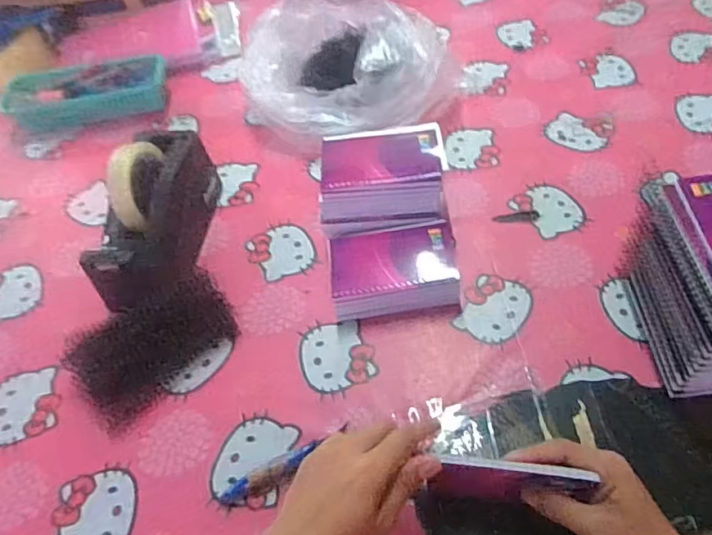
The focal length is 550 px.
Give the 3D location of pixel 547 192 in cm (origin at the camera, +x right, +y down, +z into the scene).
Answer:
(23.8, -9.3, 66.1)

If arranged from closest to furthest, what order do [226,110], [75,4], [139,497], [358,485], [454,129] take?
1. [358,485]
2. [139,497]
3. [454,129]
4. [226,110]
5. [75,4]

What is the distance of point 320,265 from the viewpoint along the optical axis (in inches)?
25.68

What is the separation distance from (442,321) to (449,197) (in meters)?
0.18

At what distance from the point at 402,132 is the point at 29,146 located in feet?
1.87

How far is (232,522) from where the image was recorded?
499 mm

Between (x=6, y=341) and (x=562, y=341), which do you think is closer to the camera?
(x=562, y=341)

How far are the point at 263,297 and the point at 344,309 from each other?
111 mm

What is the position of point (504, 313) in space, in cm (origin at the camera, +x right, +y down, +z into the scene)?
(15.7, 4.8, 56.8)

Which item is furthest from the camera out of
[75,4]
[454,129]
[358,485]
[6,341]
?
[75,4]

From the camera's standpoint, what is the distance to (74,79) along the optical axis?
86.2cm

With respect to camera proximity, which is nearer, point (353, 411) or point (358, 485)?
point (358, 485)

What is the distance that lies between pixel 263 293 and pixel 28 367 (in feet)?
0.84

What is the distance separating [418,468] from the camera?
40.0cm

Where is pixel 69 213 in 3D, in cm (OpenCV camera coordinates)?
(-36.2, -6.9, 75.8)

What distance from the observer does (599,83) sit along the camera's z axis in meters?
0.77

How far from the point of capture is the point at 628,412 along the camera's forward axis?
0.49 m

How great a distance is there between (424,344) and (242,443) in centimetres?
19.9

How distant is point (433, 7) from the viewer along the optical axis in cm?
95.0

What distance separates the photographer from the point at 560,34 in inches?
33.54

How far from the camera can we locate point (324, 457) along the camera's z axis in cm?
41.1

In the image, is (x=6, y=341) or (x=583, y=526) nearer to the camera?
(x=583, y=526)

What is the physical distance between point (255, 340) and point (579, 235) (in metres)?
0.38
